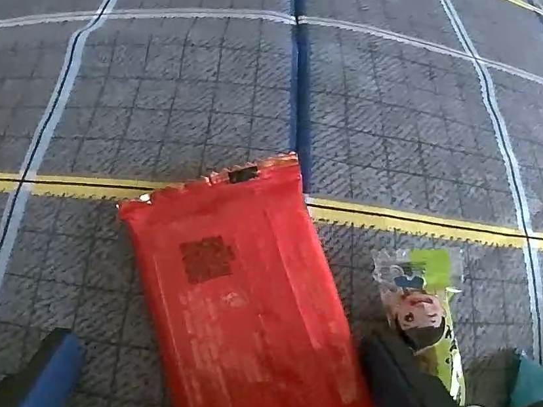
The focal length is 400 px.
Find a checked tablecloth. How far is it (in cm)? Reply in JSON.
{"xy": [289, 75], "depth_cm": 16.7}
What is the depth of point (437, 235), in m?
0.14
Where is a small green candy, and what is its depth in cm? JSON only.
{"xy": [427, 304], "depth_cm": 10.7}
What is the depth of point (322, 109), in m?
0.16
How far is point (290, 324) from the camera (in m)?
0.11
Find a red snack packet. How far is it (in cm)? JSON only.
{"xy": [243, 291], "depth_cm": 11.3}
